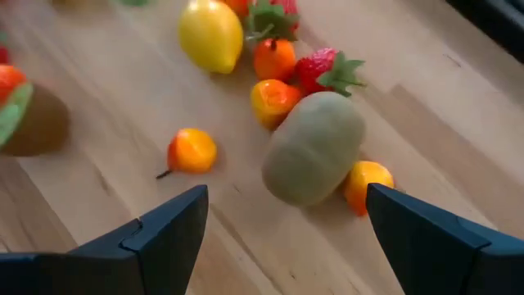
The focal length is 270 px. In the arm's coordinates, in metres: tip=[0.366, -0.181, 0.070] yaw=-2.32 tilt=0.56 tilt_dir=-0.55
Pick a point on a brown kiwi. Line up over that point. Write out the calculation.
Brown kiwi: at (313, 147)
Going straight down, the gripper lands at: (294, 194)
Error right in the picture ≈ 0.011 m
Error up in the picture ≈ 0.025 m
Picture right, in the arm's axes = (cos(yaw), sin(yaw)) = (cos(-2.32), sin(-2.32)) = (-0.681, -0.732)
Picture up, in the arm's axes = (-sin(yaw), cos(yaw)) = (0.732, -0.681)
Move = error right * picture right + error up * picture up = 0.011 * (-0.681, -0.732) + 0.025 * (0.732, -0.681) = (0.011, -0.025) m
New position = tip + move = (0.366, -0.181) + (0.011, -0.025) = (0.377, -0.206) m
Length of the move = sqrt(0.011^2 + (-0.025)^2) = 0.027 m
Lined up before moving (within 0.02 m)? 0.027 >= 0.02, so no
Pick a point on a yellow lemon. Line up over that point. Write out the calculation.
Yellow lemon: at (210, 33)
Going straight down, the gripper lands at: (294, 194)
Error right in the picture ≈ -0.052 m
Error up in the picture ≈ 0.102 m
Picture right, in the arm's axes = (cos(yaw), sin(yaw)) = (cos(-2.32), sin(-2.32)) = (-0.681, -0.732)
Picture up, in the arm's axes = (-sin(yaw), cos(yaw)) = (0.732, -0.681)
Move = error right * picture right + error up * picture up = -0.052 * (-0.681, -0.732) + 0.102 * (0.732, -0.681) = (0.110, -0.031) m
New position = tip + move = (0.366, -0.181) + (0.110, -0.031) = (0.476, -0.212) m
Length of the move = sqrt(0.110^2 + (-0.031)^2) = 0.114 m
Lined up before moving (within 0.02 m)? 0.114 >= 0.02, so no
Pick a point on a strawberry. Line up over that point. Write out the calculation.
Strawberry: at (325, 70)
Going straight down, the gripper lands at: (294, 194)
Error right in the picture ≈ 0.020 m
Error up in the picture ≈ 0.077 m
Picture right, in the arm's axes = (cos(yaw), sin(yaw)) = (cos(-2.32), sin(-2.32)) = (-0.681, -0.732)
Picture up, in the arm's axes = (-sin(yaw), cos(yaw)) = (0.732, -0.681)
Move = error right * picture right + error up * picture up = 0.020 * (-0.681, -0.732) + 0.077 * (0.732, -0.681) = (0.043, -0.067) m
New position = tip + move = (0.366, -0.181) + (0.043, -0.067) = (0.409, -0.248) m
Length of the move = sqrt(0.043^2 + (-0.067)^2) = 0.080 m
Lined up before moving (within 0.02 m)? 0.080 >= 0.02, so no
